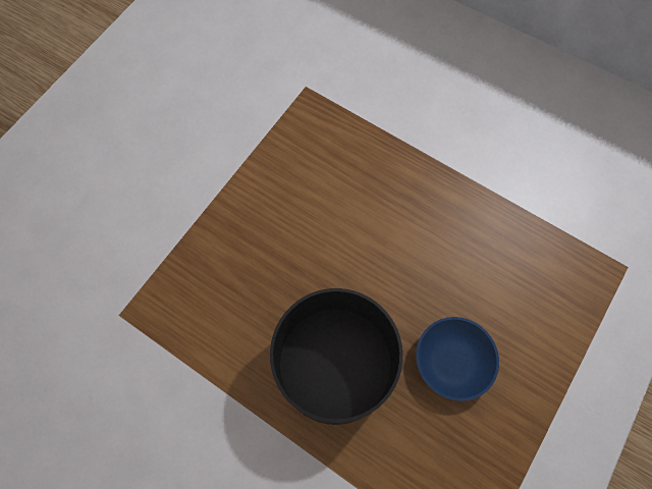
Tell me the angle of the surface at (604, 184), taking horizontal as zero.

0°

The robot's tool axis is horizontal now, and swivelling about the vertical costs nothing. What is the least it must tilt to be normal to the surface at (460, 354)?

90°

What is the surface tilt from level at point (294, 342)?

0°

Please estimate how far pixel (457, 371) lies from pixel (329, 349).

14.7 centimetres

